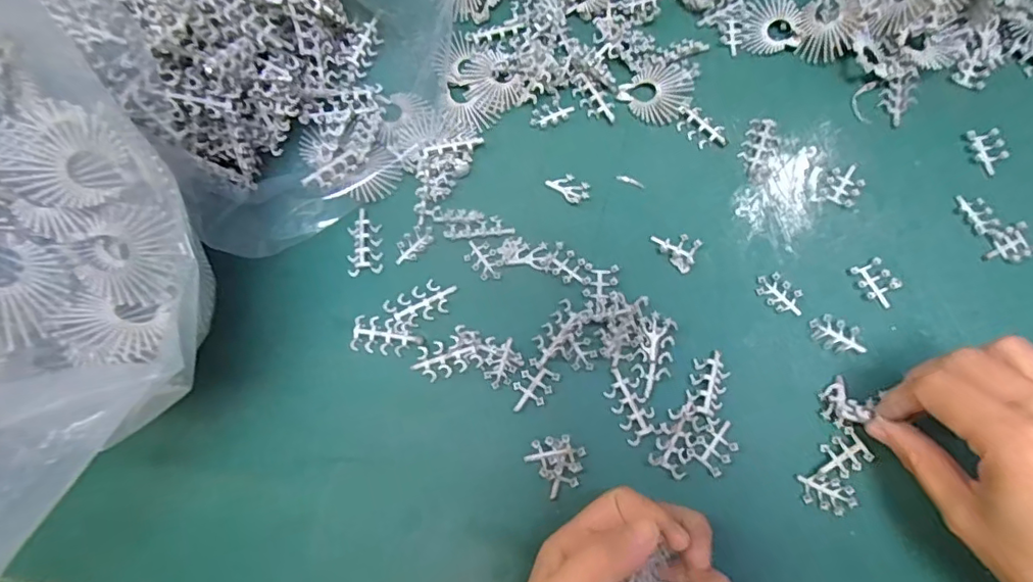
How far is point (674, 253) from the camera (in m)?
0.332
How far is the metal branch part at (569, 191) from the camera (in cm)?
34.7
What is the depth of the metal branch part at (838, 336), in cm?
31.5
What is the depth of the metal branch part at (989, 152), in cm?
34.6
